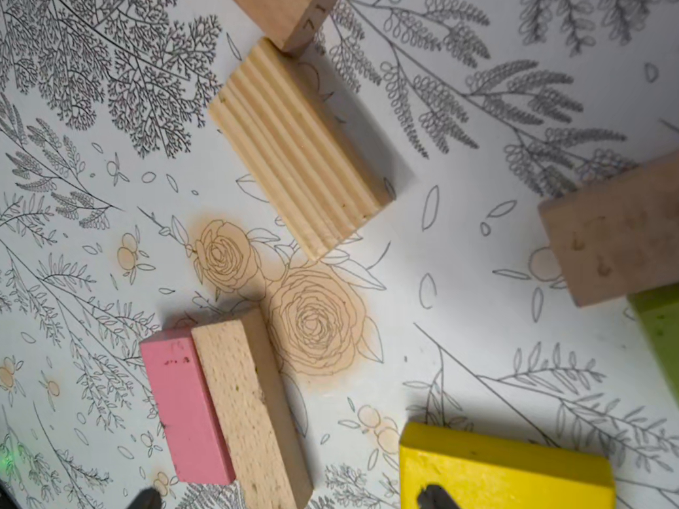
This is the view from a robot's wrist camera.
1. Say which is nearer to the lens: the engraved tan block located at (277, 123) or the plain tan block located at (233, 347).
engraved tan block
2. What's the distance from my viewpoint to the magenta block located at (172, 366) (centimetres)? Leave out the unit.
18.0
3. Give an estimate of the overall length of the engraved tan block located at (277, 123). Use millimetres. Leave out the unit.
60
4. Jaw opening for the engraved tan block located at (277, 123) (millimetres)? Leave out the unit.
31
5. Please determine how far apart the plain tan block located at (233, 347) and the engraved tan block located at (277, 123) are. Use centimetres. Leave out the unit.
7.7
